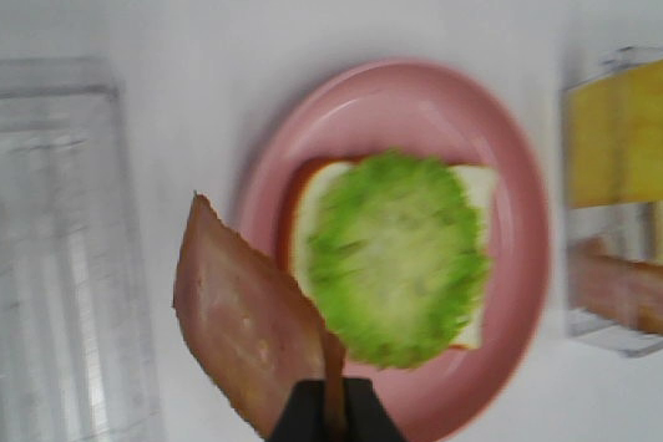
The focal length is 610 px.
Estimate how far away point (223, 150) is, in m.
0.310
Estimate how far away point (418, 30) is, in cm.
36.6
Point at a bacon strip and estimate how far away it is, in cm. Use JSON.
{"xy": [648, 298], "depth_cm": 38.2}
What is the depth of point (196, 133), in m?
0.302
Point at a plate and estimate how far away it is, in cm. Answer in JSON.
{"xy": [419, 107], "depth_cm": 35.5}
